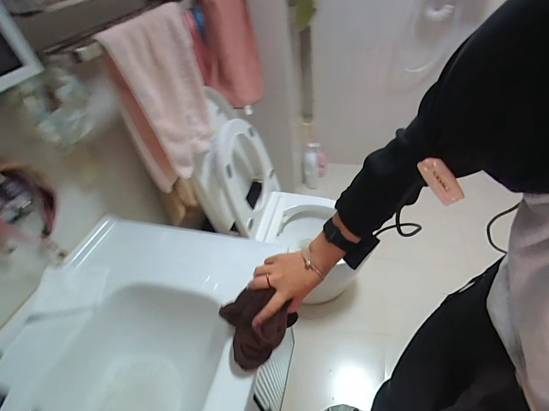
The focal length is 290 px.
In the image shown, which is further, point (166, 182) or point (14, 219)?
point (166, 182)

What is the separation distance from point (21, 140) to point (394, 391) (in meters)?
0.933

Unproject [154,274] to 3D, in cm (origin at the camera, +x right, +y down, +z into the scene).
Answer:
(-29.9, 17.1, 72.2)

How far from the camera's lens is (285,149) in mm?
1695

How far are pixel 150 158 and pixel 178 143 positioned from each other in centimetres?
7.3

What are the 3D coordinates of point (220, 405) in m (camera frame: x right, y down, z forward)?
(-0.113, 0.419, 0.605)

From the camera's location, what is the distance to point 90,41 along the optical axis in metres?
0.502

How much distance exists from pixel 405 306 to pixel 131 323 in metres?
1.052

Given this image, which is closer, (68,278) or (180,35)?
(68,278)

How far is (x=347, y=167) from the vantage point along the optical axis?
2046 millimetres

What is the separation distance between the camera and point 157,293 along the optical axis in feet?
2.015

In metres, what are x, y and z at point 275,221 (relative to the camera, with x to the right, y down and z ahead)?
(0.005, 0.070, 1.224)

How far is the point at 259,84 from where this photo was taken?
1.274 meters

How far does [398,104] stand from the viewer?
1.772 m

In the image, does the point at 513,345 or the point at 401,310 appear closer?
the point at 513,345

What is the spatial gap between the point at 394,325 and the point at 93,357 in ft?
3.571

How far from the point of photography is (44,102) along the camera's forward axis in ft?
1.657

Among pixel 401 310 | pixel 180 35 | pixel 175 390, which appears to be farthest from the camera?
pixel 401 310

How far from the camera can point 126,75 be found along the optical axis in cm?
54.7

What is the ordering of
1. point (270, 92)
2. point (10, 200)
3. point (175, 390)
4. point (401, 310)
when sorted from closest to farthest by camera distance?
point (10, 200) → point (175, 390) → point (401, 310) → point (270, 92)

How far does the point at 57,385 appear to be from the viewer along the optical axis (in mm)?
507

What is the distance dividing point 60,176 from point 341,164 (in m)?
1.698

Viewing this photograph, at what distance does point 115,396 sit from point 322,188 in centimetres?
168.7
